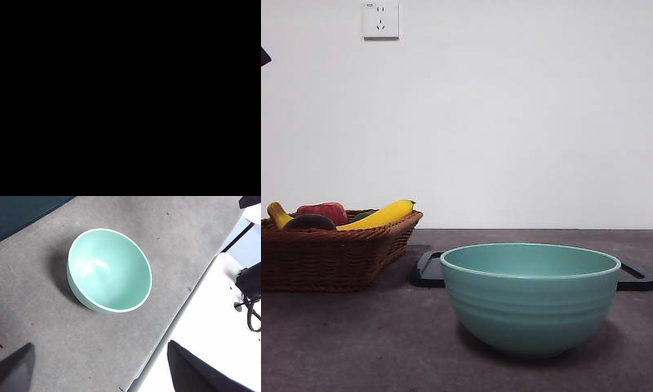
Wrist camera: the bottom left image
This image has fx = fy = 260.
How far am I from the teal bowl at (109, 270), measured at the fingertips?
approx. 11 in
